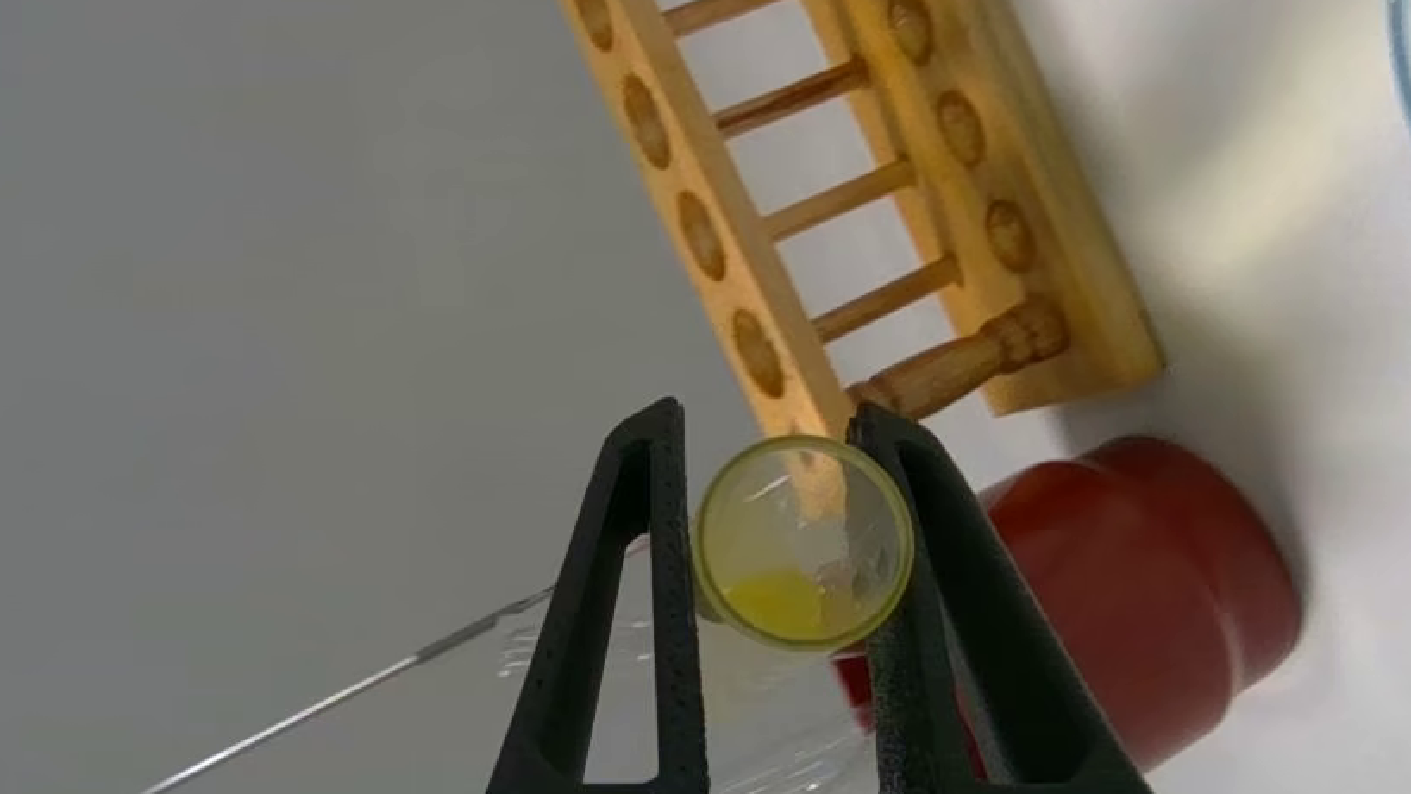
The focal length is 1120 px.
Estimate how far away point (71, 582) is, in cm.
41.0
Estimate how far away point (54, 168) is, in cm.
41.4
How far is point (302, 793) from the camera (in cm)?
42.8
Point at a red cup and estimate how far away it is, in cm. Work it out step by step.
Pixel: (1134, 534)
Edge pixels: (1086, 455), (1231, 698)
Apparent span = √((1231 - 1086)² + (698 - 455)²) = 283 px
Actual span ≈ 6.6 cm
Depth = focal length · actual span / apparent span = 1120 · 6.6 / 283 = 26.1 cm
